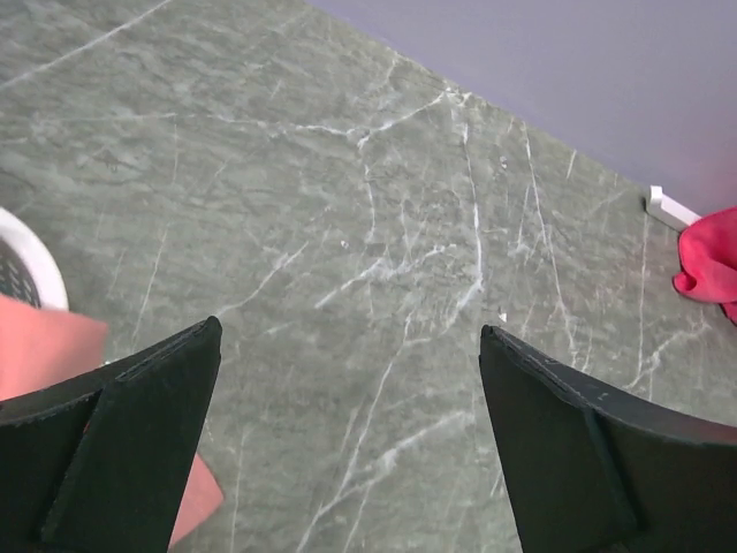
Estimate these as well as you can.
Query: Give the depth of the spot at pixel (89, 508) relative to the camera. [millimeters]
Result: It's about 80 mm away.
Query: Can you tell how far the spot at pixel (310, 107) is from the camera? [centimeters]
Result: Roughly 43.3 cm from the viewpoint.
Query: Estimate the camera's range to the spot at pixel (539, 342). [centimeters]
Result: Looks like 45.6 cm.
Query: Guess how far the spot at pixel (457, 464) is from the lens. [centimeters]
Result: Estimated at 36.7 cm.
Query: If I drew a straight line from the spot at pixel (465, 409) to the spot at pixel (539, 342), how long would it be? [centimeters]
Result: Approximately 12.1 cm.
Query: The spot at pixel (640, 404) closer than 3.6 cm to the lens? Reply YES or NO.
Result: NO
